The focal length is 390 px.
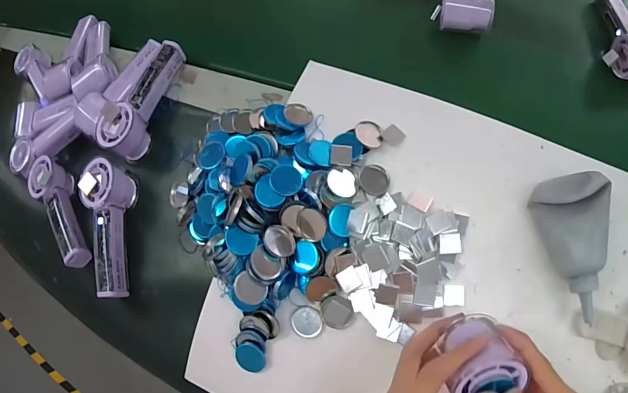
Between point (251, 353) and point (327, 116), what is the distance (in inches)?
9.82

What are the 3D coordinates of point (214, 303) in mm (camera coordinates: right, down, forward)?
(-107, 106, 388)

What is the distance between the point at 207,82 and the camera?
452 millimetres

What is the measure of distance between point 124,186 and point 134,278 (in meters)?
0.103

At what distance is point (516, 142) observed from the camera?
0.362 metres

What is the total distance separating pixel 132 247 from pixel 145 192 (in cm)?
6.5

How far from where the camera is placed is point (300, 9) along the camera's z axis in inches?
43.22

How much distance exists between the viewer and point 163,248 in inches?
16.44

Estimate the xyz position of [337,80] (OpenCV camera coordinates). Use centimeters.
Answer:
(2.2, -12.5, 41.6)

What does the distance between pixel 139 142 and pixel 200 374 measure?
0.260m

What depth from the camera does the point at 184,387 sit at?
378 mm

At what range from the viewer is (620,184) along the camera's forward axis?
0.326 meters

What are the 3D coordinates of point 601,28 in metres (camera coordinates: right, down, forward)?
(0.374, -0.238, 0.392)

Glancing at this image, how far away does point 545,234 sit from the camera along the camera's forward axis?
32.1 centimetres

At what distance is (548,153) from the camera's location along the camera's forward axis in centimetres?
35.2

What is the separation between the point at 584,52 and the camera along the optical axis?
1.263 feet

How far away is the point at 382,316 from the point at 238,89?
0.287m
